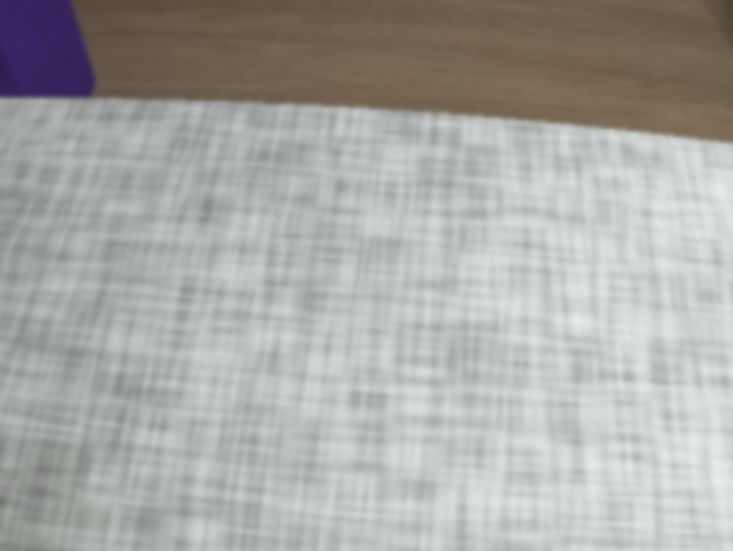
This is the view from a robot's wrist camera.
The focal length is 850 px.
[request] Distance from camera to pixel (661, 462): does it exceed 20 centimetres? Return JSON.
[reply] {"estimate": true}
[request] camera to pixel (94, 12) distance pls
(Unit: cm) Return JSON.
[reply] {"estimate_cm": 159}
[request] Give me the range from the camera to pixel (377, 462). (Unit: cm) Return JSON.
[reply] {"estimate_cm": 36}
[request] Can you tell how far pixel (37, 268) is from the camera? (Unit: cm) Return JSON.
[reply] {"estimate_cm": 41}
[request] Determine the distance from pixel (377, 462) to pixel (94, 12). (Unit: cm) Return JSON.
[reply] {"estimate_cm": 148}
